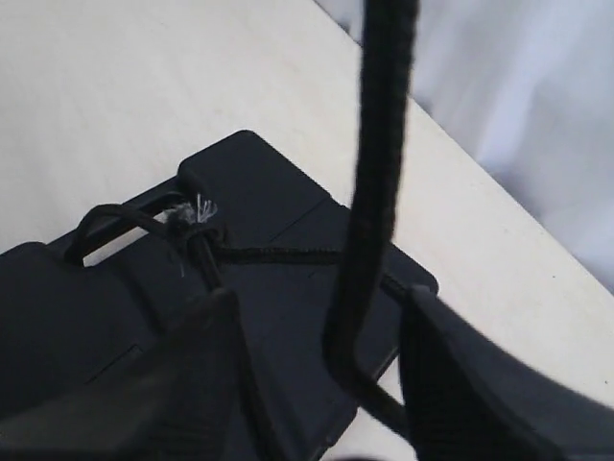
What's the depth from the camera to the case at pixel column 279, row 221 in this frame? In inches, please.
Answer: 14.1
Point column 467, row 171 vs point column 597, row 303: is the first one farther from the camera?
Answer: yes
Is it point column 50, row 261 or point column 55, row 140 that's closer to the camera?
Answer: point column 50, row 261
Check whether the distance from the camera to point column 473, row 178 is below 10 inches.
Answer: no
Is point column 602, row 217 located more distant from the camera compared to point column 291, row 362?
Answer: yes
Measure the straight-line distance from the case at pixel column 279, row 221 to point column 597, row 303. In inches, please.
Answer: 12.8
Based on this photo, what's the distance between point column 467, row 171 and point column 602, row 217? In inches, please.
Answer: 5.5
